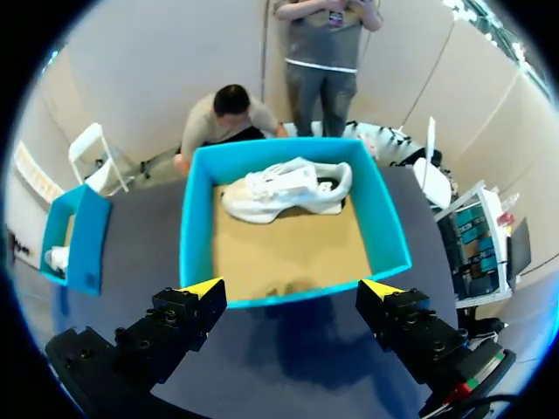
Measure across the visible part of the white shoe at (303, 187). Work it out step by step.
True size ≈ 27.3 cm
Edge pixels: (222, 198), (351, 181)
Apparent size = √((351 - 222)² + (198 - 181)²) = 130 px
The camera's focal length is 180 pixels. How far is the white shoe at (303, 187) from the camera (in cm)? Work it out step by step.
Depth = focal length · true size / apparent size = 180 · 27.3 / 130 = 37.8 cm
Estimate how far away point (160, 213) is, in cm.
40.6
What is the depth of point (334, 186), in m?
0.425
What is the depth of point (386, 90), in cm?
131.1
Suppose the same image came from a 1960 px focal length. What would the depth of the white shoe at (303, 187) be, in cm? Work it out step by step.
Depth = focal length · true size / apparent size = 1960 · 27.3 / 130 = 411.6 cm
